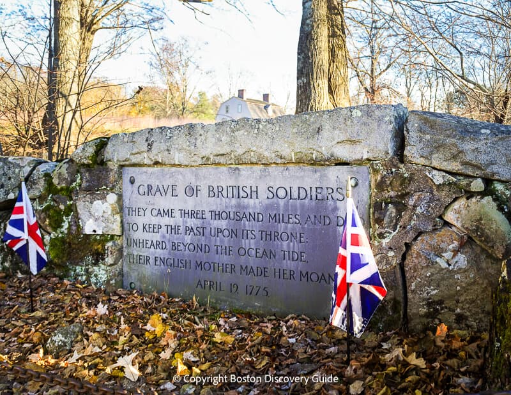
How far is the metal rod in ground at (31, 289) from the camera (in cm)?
347.9
